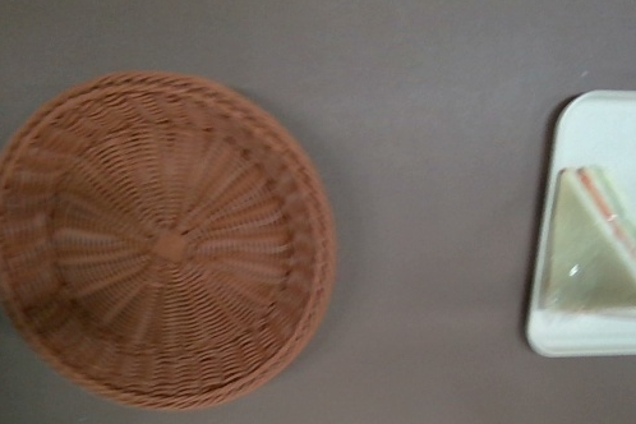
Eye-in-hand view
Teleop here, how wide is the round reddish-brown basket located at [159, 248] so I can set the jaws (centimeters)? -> about 29.0 cm
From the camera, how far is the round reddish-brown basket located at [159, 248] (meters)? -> about 0.459 m
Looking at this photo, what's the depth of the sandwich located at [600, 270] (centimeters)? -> about 51.1 cm
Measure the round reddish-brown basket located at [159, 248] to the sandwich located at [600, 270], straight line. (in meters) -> about 0.445 m
